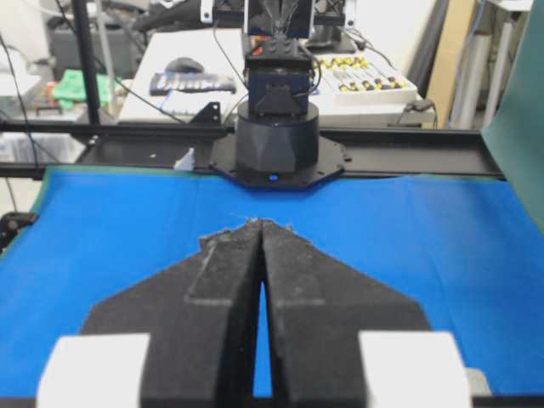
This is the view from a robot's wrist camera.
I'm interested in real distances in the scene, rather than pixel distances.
Euclidean distance the point at (531, 320) to the point at (229, 250)	540 millimetres.
depth to the point at (100, 189)	785 millimetres.
depth to the point at (531, 320)	568 millimetres.
the point at (384, 163) z-depth	884 millimetres.
